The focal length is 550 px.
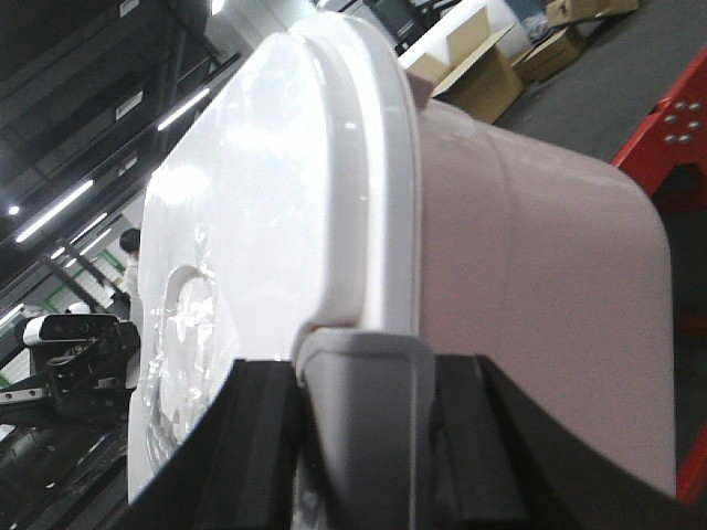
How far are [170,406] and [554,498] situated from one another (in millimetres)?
194

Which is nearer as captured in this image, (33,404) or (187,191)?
(187,191)

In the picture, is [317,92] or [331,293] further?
[317,92]

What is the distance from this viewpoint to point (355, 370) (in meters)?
0.100

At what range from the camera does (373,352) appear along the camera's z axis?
0.331ft

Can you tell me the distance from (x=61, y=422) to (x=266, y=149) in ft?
1.228

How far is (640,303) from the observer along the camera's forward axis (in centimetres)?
20.5

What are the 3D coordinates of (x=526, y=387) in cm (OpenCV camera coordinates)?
(5.2, 4.1, 16.2)

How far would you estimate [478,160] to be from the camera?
0.162 m

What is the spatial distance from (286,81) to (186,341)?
0.112 metres

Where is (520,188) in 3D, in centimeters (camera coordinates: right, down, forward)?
(5.3, -1.8, 16.9)

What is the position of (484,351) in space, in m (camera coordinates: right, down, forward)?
(0.037, 0.028, 0.149)

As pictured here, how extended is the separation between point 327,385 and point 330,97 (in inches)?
3.16

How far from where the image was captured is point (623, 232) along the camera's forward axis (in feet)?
0.658

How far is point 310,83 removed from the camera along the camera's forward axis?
0.152 m

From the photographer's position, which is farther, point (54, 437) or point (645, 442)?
point (54, 437)

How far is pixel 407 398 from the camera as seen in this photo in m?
0.096

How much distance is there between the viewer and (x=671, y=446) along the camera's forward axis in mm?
219

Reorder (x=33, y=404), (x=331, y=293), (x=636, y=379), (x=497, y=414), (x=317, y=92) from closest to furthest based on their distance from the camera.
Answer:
(x=497, y=414), (x=331, y=293), (x=317, y=92), (x=636, y=379), (x=33, y=404)

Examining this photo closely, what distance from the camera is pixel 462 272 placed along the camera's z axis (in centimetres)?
14.5

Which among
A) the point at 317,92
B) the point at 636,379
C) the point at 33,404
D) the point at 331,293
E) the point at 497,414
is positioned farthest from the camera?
the point at 33,404

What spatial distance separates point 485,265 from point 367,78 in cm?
6.0

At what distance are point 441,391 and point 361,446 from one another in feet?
0.057
